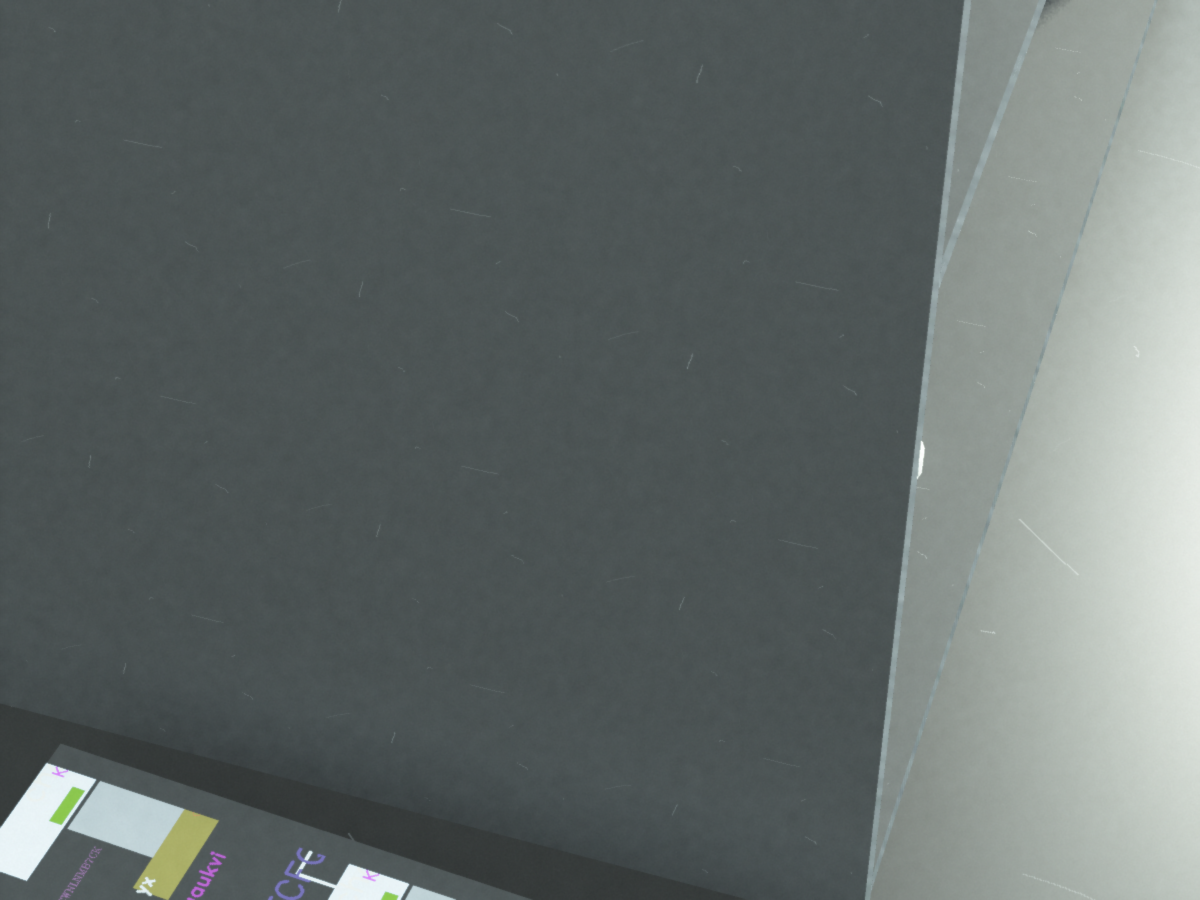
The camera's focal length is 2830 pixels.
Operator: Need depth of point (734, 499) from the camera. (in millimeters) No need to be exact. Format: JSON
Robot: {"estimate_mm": 514}
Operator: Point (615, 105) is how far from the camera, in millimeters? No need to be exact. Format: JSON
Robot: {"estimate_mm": 462}
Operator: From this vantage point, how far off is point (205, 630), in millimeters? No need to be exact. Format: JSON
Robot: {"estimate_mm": 589}
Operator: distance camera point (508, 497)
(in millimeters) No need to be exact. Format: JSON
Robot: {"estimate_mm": 532}
